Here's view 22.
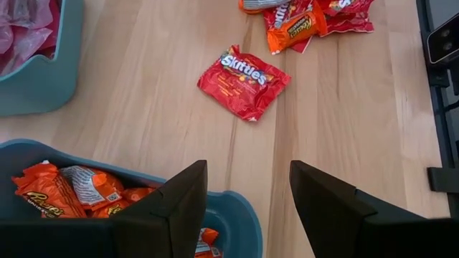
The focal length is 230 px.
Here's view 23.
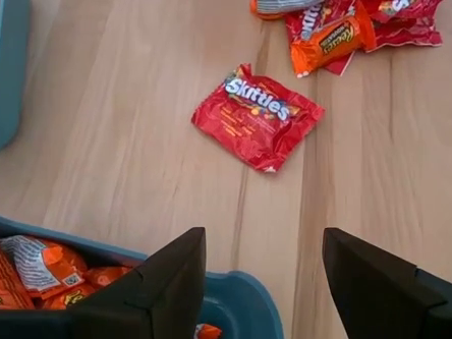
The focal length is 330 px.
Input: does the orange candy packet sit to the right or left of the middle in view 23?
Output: left
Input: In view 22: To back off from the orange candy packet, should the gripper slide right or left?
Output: right
